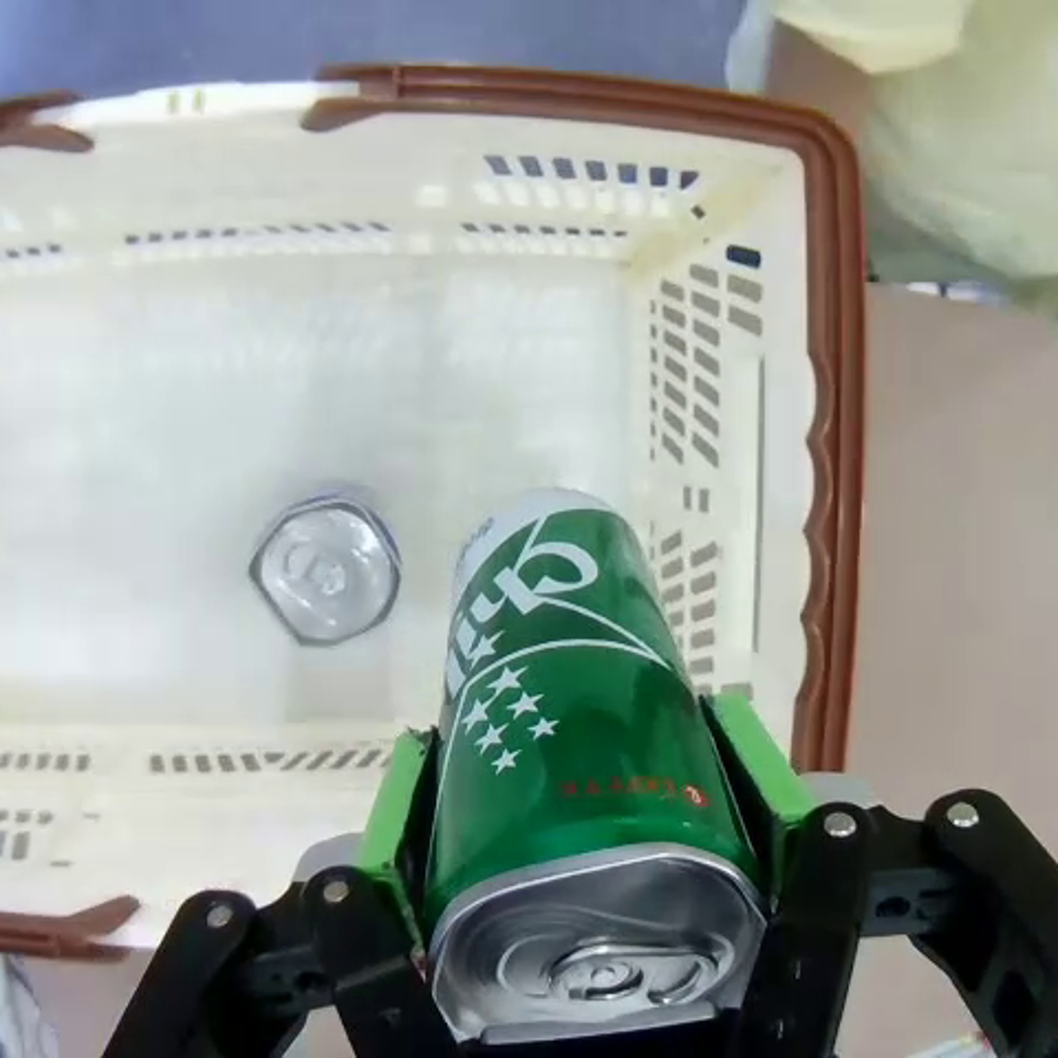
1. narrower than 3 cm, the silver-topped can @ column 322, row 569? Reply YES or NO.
NO
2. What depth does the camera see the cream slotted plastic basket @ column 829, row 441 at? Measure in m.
roughly 0.221 m
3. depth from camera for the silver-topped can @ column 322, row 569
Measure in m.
roughly 0.387 m
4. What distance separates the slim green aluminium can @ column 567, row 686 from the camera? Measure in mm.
roughly 133 mm
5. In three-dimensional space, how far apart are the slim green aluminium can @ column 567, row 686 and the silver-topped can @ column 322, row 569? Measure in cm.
roughly 28.0 cm
